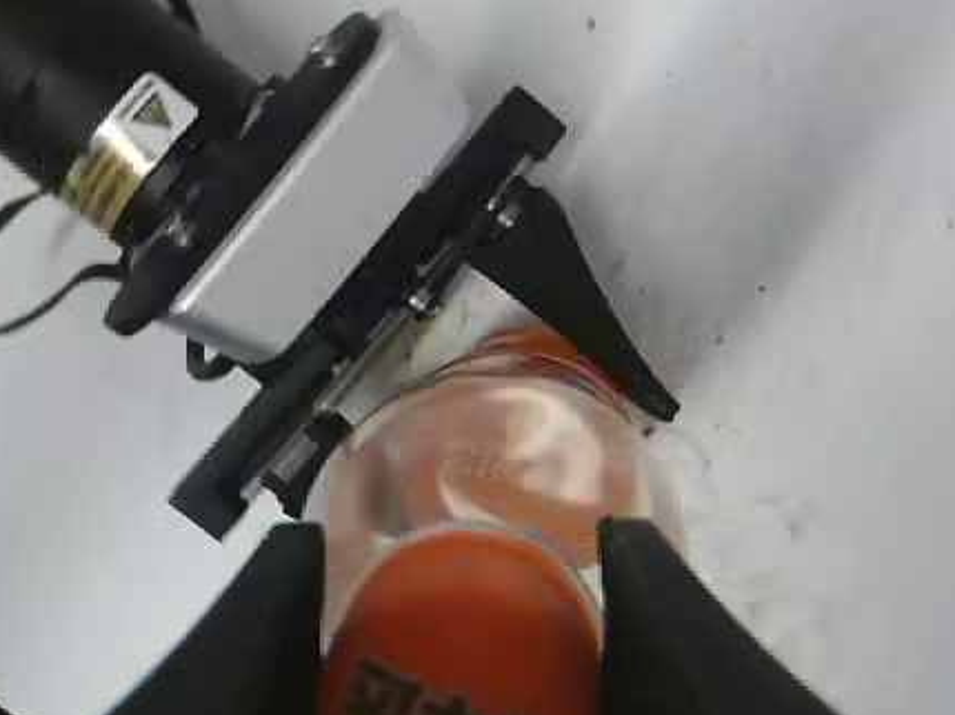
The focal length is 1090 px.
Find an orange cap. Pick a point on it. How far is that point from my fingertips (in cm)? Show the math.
Where the fingertips would meet: pixel (465, 611), depth: about 12.1 cm
Orange cap: pixel (458, 691), depth: about 10.1 cm
Ahead = object depth - fingertip depth = 10.1 - 12.1 = -2.0 cm
Right of the fingertips: about 0.0 cm
Down from the fingertips: about 0.3 cm
Total distance = sqrt(ahead^2 + right^2 + down^2) = sqrt((-2.0)^2 + 0.0^2 + 0.3^2) = 2.0 cm
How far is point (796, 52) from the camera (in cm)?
31.9
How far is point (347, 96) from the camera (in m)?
0.198
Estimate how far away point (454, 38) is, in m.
0.334
